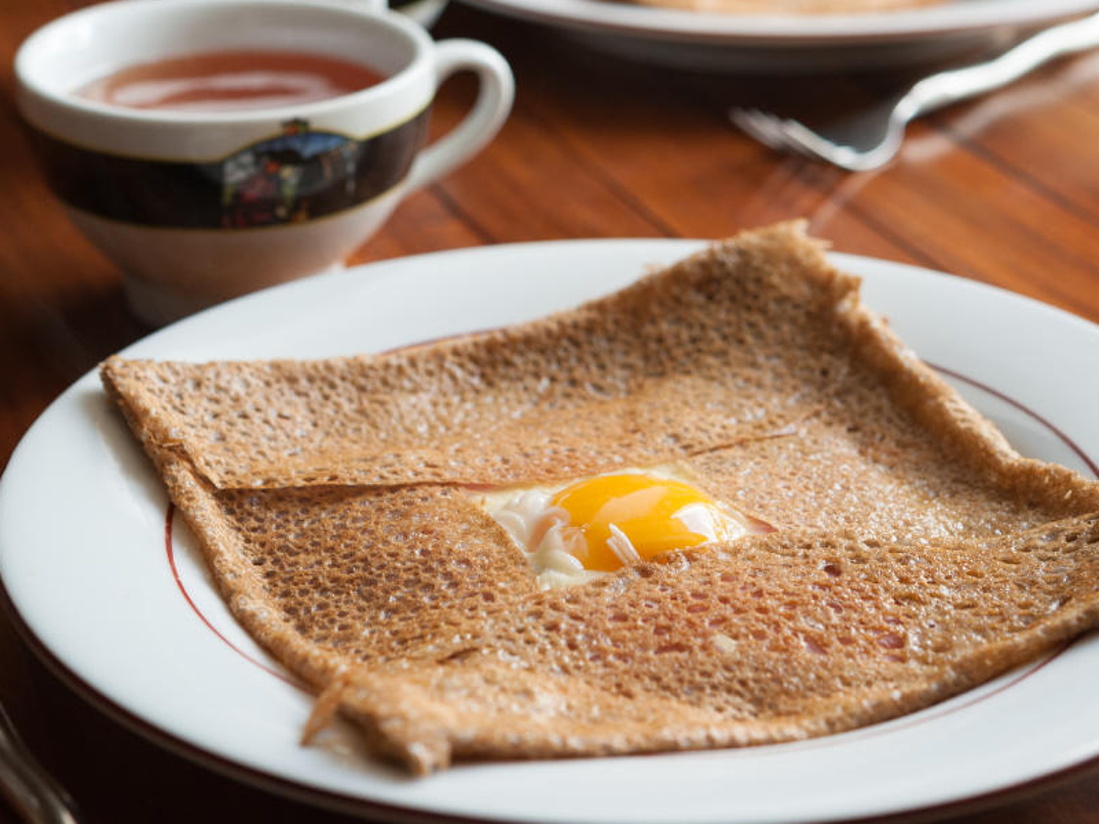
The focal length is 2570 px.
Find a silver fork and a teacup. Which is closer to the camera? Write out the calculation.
Silver fork: pixel (937, 91), depth ≈ 81.1 cm
Teacup: pixel (248, 157), depth ≈ 64.6 cm
Comparison: 64.6 < 81.1
Closer to the camera: teacup
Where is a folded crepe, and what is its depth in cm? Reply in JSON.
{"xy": [680, 627], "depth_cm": 52.4}
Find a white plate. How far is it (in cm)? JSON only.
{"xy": [863, 39], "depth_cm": 80.1}
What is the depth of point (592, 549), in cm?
55.4
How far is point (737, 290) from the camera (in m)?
0.623
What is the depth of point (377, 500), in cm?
56.5
